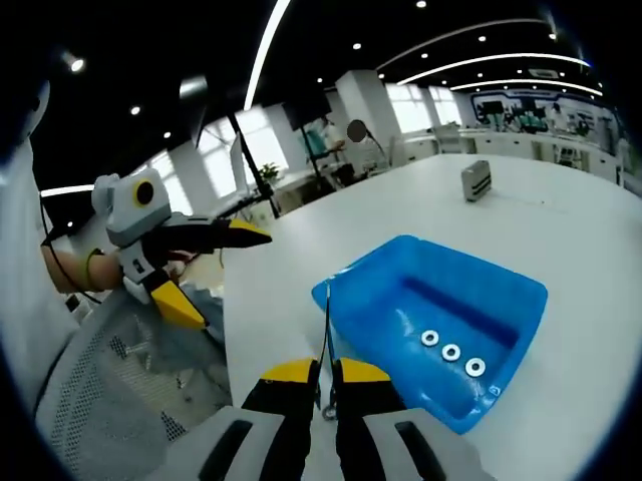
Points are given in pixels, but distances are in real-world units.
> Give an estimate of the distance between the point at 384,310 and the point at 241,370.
Roughly 0.16 m
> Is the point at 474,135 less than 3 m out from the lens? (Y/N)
Y
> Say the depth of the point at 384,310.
Roughly 0.20 m
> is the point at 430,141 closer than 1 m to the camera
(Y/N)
N
